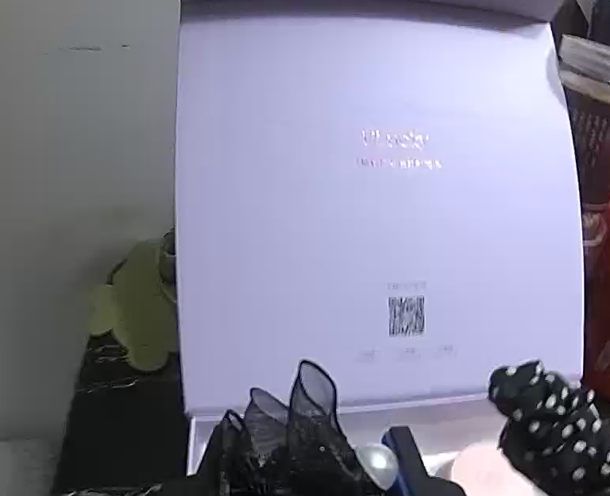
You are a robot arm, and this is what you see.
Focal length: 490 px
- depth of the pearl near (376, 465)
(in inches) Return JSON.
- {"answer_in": 3.7}
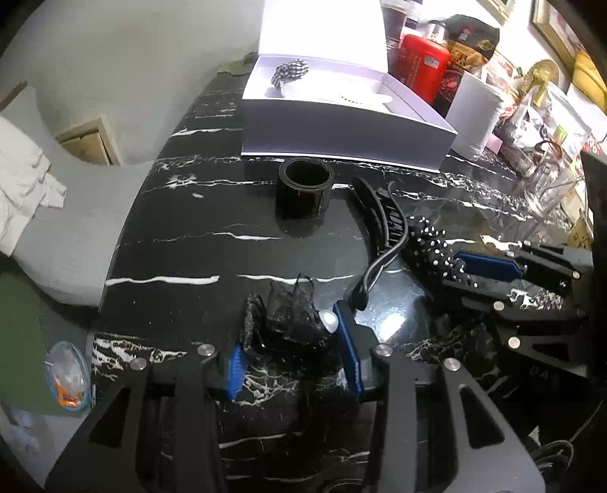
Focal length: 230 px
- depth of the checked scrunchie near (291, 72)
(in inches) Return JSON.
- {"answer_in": 9.6}
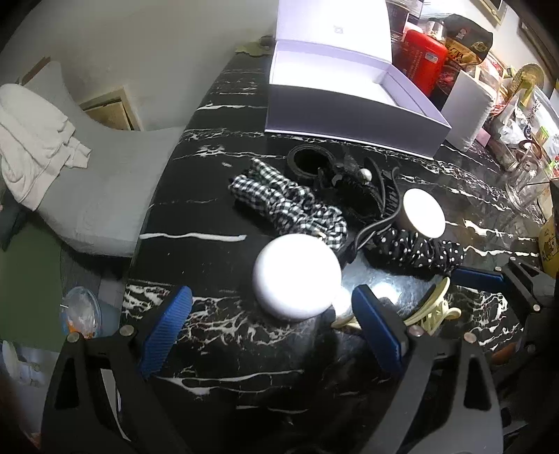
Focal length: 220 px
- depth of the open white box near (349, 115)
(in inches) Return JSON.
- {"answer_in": 7.5}
